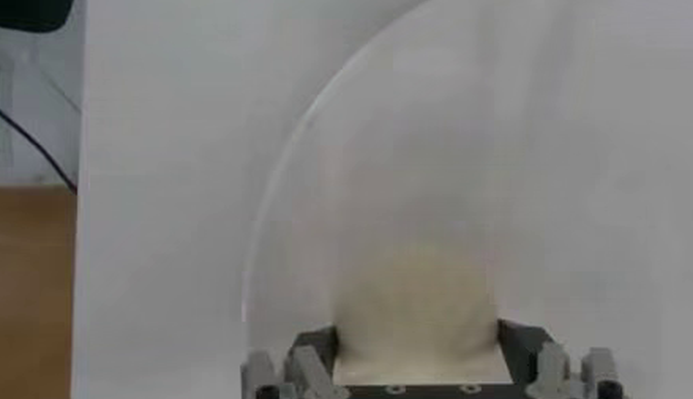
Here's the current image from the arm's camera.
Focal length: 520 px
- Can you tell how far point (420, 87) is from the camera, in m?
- 0.24 m
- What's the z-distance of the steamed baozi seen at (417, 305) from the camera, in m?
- 0.22 m
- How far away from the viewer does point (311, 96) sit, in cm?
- 25 cm
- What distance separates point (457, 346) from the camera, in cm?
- 22 cm
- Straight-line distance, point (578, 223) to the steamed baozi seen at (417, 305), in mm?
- 93 mm
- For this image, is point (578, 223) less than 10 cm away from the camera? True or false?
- false
